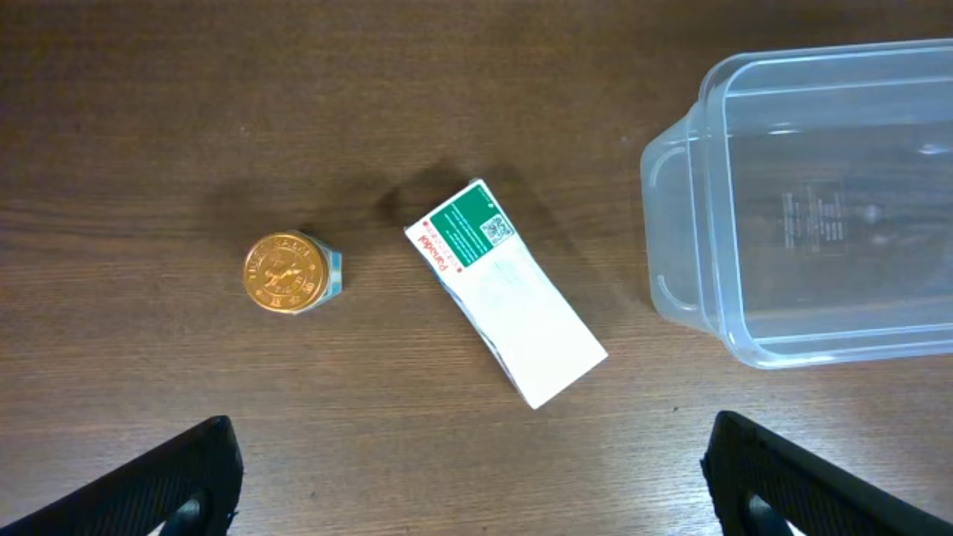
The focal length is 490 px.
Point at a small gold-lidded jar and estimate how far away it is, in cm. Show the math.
Pixel: (292, 265)
Opposite edges: (292, 231), (292, 313)
Size in the image = 313 - 231 = 82 px
Real size ≈ 4.0 cm
Depth = focal length · real size / size in the image = 490 · 4.0 / 82 = 23.9 cm
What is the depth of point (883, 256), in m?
0.31
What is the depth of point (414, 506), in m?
0.29
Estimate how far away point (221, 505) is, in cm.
8.9
